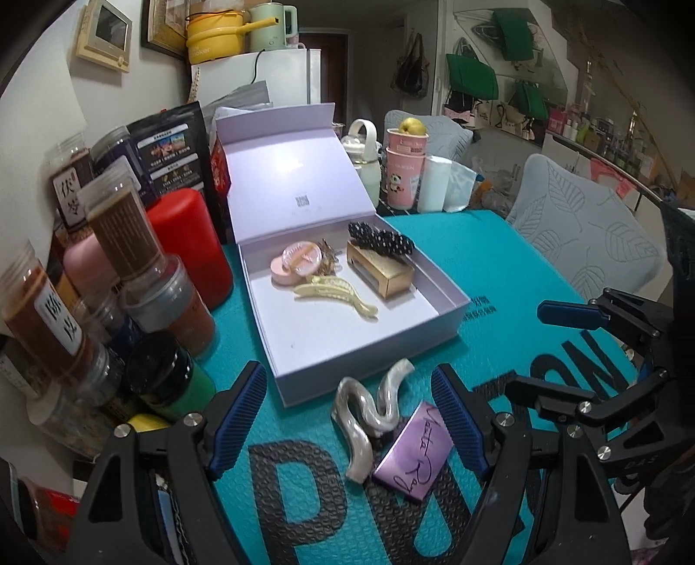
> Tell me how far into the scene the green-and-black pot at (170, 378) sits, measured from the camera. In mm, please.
I'd estimate 179 millimetres.
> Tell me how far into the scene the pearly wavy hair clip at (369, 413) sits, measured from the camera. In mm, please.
I'd estimate 205 millimetres.
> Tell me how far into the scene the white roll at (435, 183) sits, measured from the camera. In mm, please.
I'd estimate 508 millimetres.
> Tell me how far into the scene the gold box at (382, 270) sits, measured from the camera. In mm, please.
I'd estimate 334 millimetres.
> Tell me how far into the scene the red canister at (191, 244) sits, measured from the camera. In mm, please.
I'd estimate 269 millimetres.
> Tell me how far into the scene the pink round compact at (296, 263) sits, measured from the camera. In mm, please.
I'd estimate 349 millimetres.
